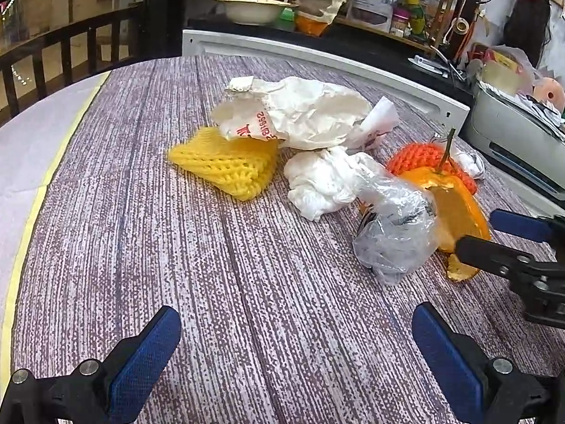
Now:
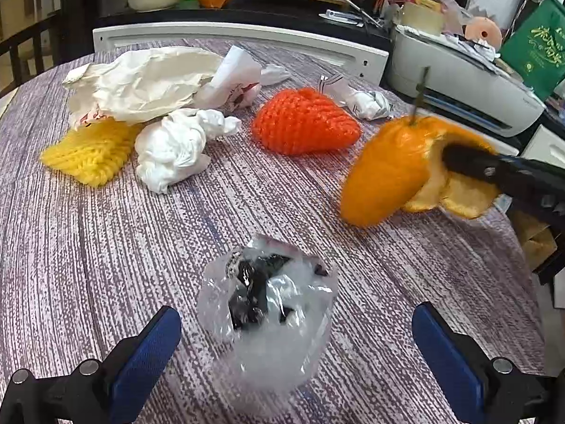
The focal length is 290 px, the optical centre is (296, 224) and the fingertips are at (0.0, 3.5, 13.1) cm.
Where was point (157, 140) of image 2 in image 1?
[320, 171]
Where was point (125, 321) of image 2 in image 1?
[289, 337]
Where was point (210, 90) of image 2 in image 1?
[358, 132]
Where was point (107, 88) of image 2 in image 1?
[283, 110]
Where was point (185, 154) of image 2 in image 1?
[348, 191]
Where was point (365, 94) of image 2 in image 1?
[467, 155]
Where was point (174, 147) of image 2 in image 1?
[338, 182]
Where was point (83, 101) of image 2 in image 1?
[237, 112]
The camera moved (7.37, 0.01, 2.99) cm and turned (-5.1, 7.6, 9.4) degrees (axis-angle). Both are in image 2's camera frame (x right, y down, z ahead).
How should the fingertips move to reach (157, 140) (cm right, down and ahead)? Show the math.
In image 1: (320, 171)
Lens distortion: too large to triangulate
Depth by eye ≈ 16.8 cm
Right of the camera ≈ -9.1 cm
Down from the camera ≈ -5.5 cm
Offset = (right, down, depth) − fingertips = (-9.1, -5.5, 16.8) − (0.0, 3.5, 13.1) = (-9.1, -9.0, 3.7) cm
If I closed now, would that point be between the fingertips? no
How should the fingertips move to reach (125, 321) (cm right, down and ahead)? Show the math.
In image 1: (289, 337)
Lens distortion: too large to triangulate
Depth by eye ≈ 12.5 cm
Right of the camera ≈ -8.9 cm
Down from the camera ≈ 5.0 cm
Offset = (right, down, depth) − fingertips = (-8.9, 5.0, 12.5) − (0.0, 3.5, 13.1) = (-8.9, 1.5, -0.6) cm
If I closed now, would that point be between the fingertips? no
